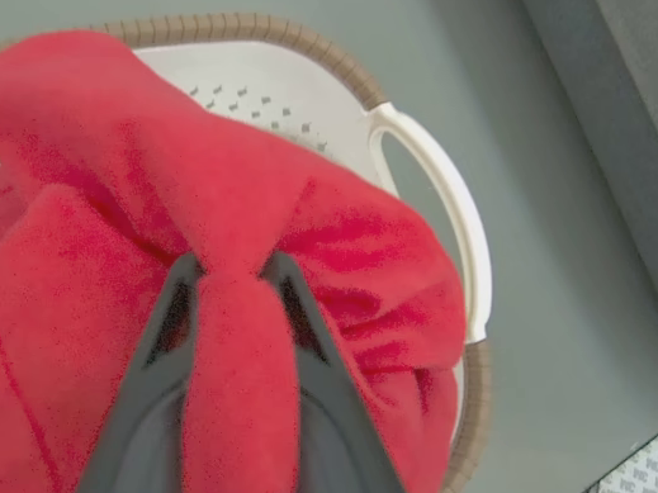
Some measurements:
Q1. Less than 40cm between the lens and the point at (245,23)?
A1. Yes.

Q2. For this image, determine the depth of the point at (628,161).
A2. 47.8cm.

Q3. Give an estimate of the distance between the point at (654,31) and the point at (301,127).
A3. 24.2cm.

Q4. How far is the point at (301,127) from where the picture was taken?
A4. 32.6cm.

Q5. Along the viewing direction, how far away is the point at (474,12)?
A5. 54.0cm.

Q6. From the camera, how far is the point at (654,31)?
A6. 41.2cm.

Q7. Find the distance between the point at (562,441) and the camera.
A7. 49.5cm.

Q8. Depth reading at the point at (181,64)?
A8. 27.5cm.

